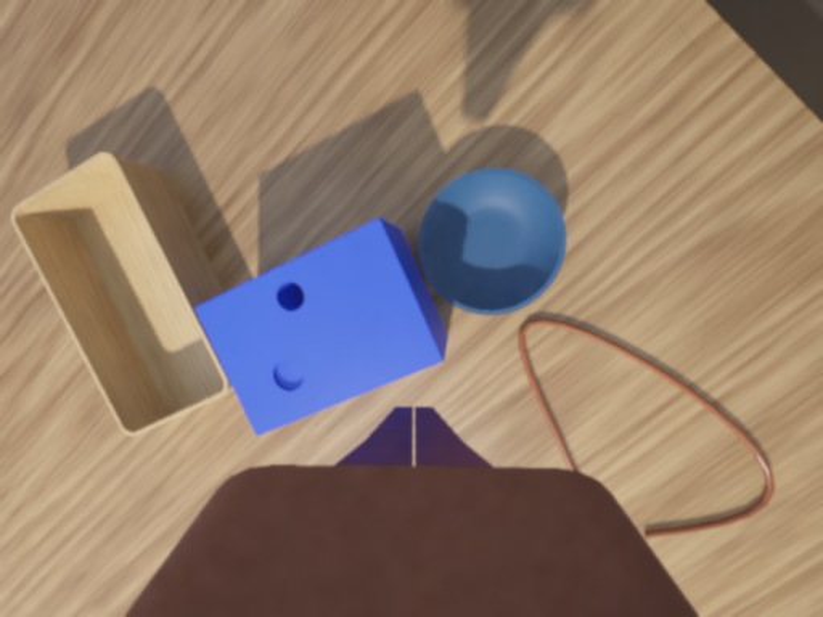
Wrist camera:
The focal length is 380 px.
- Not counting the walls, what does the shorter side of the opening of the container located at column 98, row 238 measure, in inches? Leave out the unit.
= 3.1
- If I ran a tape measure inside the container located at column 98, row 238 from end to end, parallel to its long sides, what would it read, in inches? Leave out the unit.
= 6.2
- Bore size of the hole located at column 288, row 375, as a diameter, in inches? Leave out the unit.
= 0.7
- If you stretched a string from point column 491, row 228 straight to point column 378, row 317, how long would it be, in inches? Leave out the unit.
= 3.8
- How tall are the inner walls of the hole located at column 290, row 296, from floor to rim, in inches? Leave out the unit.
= 0.9
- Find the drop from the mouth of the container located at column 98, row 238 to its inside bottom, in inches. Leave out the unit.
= 1.4
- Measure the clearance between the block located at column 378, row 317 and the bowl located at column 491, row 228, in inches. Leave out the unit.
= 0.2
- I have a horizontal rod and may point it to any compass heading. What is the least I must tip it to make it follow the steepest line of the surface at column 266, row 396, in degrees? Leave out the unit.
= 0
